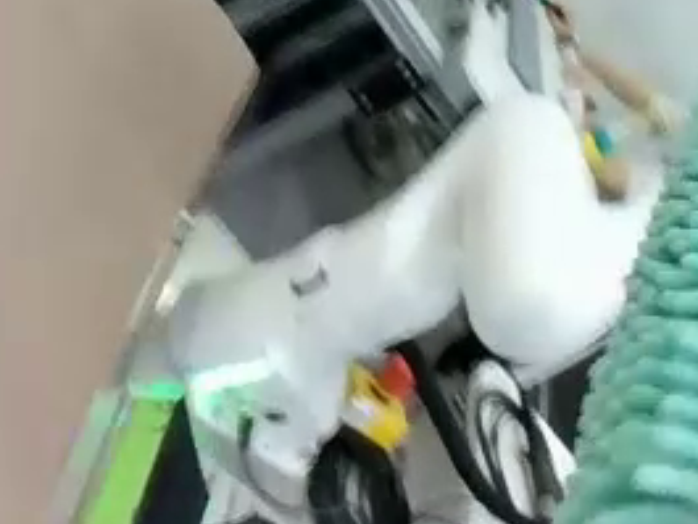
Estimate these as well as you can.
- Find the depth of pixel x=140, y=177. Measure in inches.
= 30
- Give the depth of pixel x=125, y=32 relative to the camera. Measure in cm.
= 82
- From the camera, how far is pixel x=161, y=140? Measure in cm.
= 81
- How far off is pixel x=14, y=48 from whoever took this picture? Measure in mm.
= 677
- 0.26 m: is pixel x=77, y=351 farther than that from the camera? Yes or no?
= yes
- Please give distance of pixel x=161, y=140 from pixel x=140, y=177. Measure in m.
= 0.06
